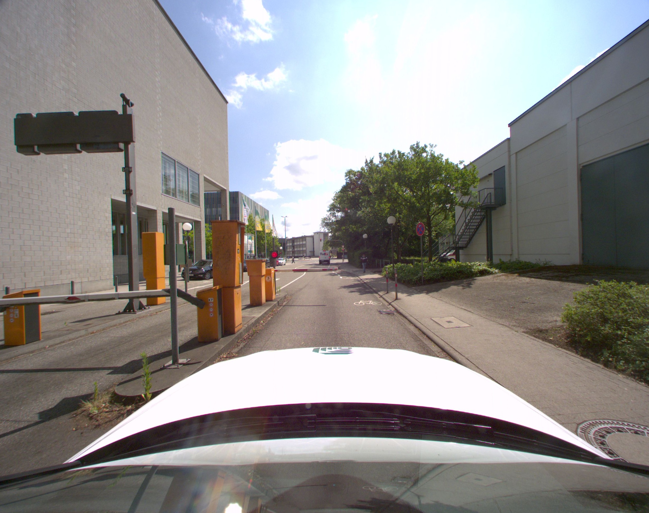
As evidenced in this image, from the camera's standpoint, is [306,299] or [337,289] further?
[337,289]

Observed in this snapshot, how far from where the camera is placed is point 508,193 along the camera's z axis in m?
14.3

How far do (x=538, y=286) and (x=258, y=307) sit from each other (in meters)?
8.40

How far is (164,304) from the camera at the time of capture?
24.9 ft

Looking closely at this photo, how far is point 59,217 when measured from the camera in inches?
412

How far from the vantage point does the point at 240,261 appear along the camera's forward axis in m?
4.78

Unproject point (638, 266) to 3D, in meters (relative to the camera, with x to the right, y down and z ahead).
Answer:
(10.80, 0.41, 8.47)

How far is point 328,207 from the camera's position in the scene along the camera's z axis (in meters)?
53.8

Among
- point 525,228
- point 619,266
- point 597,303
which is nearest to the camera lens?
point 597,303

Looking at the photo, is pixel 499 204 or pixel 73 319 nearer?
pixel 73 319

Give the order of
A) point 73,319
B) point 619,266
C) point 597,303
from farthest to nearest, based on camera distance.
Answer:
point 619,266
point 73,319
point 597,303

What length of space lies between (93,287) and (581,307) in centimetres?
1730

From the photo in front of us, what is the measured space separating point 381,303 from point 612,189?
9914 mm

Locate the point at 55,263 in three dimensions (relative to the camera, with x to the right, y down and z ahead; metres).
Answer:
(-11.53, 0.35, 10.24)

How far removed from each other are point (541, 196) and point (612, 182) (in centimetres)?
313

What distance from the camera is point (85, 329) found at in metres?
5.05

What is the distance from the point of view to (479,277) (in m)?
10.4

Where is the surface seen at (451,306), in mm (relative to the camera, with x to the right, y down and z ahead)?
(3321, 1369, 6566)

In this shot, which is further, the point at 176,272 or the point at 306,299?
the point at 306,299

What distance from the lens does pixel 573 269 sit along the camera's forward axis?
9.14 m

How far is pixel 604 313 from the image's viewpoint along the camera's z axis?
11.1 ft

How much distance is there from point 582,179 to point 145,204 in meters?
22.7

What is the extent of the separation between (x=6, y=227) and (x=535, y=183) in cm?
2276
